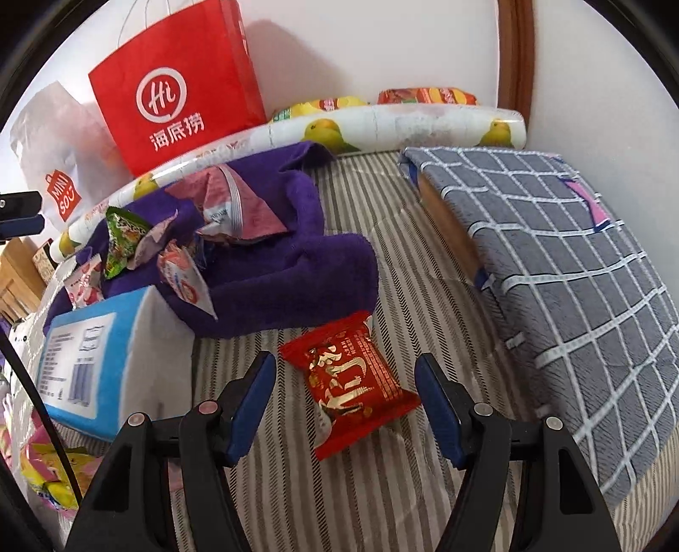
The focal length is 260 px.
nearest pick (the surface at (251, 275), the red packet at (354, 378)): red packet at (354, 378)
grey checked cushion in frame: YES
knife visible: NO
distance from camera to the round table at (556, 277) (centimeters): Not in frame
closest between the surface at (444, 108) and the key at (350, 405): Key not visible
